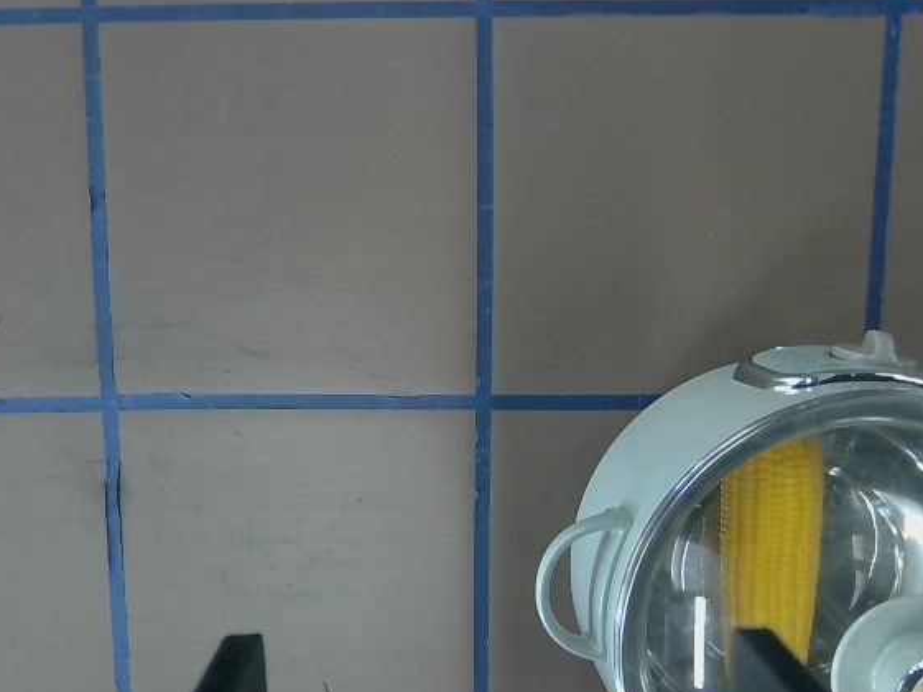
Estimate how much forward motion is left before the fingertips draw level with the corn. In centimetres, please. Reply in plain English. Roughly 22.6 centimetres ahead of the tips.
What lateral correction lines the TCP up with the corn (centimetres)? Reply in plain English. Best guess: 16.2 centimetres right.
